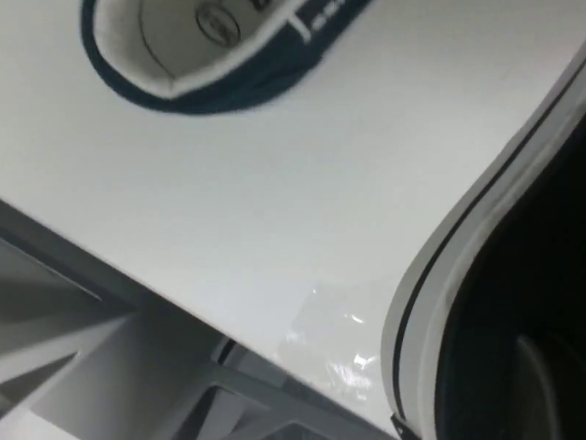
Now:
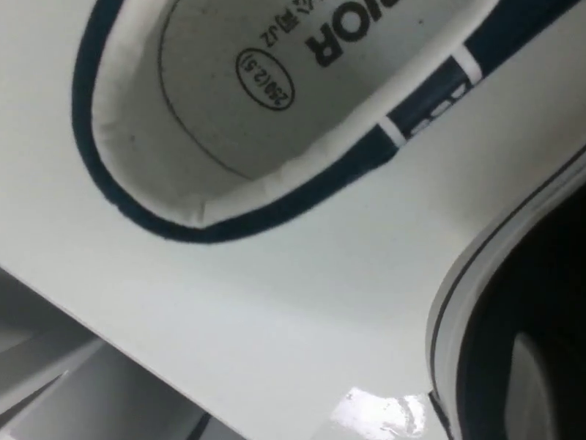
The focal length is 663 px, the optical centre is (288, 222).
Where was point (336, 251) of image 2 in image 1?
[288, 171]
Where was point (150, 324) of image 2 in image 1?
[146, 248]
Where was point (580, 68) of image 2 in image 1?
[452, 9]
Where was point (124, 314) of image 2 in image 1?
[125, 241]
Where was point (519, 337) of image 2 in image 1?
on the gripper
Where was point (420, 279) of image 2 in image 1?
[354, 188]
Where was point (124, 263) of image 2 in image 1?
[123, 197]
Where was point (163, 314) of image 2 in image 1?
[156, 238]
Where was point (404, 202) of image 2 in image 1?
[336, 125]
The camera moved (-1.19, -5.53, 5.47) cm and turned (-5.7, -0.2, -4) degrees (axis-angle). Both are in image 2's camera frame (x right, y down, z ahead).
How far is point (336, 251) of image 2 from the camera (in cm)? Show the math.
Match in image 1: (288, 171)
Lens distortion: small
With the camera's turn undone = (288, 171) rotated by (5.7, 0.2, 4) degrees = (296, 104)
Disparity in y = 104 - 251 = -147 px
Pixels from centre = 104 - 222 = -118 px
Depth = (focal length * move down - pixels from centre * move ahead) / disparity = (663 * (-5.53) - (-118) * 5.47) / (-147) = (-3666.39 - (-645.46)) / (-147) = -3020.93 / (-147) = 20.6 cm
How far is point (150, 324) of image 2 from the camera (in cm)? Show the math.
Match in image 1: (146, 248)
Lens distortion: small
With the camera's turn undone = (146, 248) rotated by (5.7, 0.2, 4) degrees = (149, 172)
Disparity in y = 172 - 324 = -152 px
Pixels from centre = 172 - 222 = -50 px
Depth = (focal length * move down - pixels from centre * move ahead) / disparity = (663 * (-5.53) - (-50) * 5.47) / (-152) = (-3666.39 - (-273.5)) / (-152) = -3392.89 / (-152) = 22.3 cm
